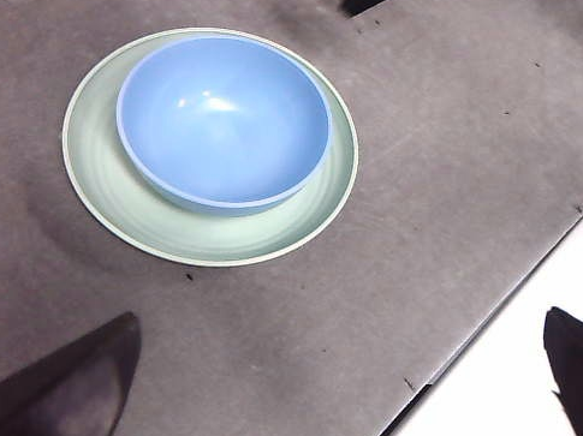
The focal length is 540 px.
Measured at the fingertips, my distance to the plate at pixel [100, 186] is 286mm.
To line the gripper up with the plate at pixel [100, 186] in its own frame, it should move 160mm to the left and 50mm down.
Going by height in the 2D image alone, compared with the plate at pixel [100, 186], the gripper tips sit lower.
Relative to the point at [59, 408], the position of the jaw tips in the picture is higher.
